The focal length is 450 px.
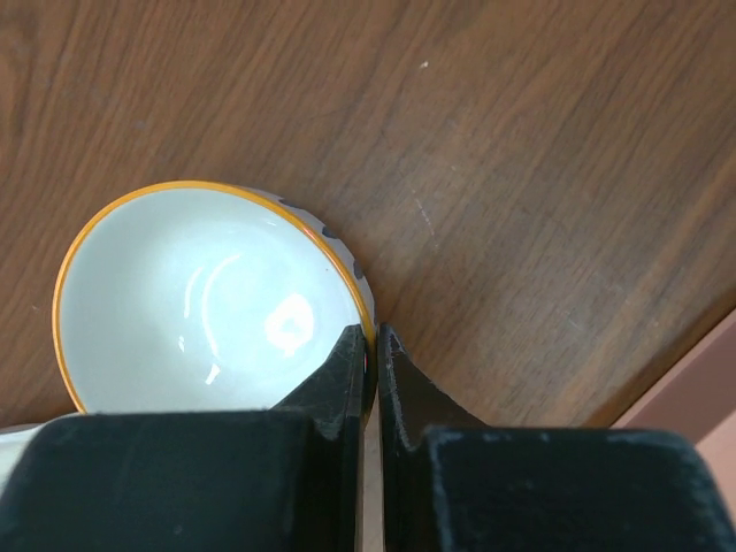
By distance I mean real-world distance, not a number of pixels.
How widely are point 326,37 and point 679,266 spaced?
17.4 cm

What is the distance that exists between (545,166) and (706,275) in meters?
0.078

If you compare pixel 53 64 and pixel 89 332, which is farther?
pixel 53 64

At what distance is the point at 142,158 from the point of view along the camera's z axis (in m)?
0.204

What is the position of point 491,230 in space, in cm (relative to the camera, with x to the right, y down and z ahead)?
(4.8, -2.2, 18.8)

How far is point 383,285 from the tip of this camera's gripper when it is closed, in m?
0.048

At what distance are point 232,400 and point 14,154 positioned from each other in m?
0.159

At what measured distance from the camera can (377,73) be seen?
19.1 cm

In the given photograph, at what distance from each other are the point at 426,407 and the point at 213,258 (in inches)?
4.78

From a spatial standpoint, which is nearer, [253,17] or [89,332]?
[89,332]

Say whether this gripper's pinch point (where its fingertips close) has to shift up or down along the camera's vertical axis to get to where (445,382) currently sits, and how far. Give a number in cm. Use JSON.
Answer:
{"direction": "down", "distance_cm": 2.4}

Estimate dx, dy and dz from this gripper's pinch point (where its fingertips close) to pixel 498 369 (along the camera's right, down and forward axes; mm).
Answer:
(52, 18, 41)

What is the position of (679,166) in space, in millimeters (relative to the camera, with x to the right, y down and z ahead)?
(121, -47, 179)

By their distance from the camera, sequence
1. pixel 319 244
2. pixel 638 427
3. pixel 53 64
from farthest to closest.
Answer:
1. pixel 53 64
2. pixel 319 244
3. pixel 638 427

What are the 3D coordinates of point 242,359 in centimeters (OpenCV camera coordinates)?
(-5.5, 3.1, 18.5)

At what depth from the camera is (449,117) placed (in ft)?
0.617

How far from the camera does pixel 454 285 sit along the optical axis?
19.1 cm

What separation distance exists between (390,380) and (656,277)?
0.140 m

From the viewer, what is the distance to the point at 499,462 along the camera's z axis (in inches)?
1.25

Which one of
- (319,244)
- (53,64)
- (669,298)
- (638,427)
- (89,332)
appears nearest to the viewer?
(638,427)

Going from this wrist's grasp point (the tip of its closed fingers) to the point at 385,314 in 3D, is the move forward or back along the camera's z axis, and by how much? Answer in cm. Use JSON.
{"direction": "forward", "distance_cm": 4.5}

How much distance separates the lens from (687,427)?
0.512 feet

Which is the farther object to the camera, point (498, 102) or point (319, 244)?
point (498, 102)

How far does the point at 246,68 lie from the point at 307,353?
12.7cm

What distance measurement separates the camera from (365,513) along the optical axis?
0.199 m

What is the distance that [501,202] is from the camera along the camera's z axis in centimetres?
18.7

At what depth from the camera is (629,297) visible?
183mm
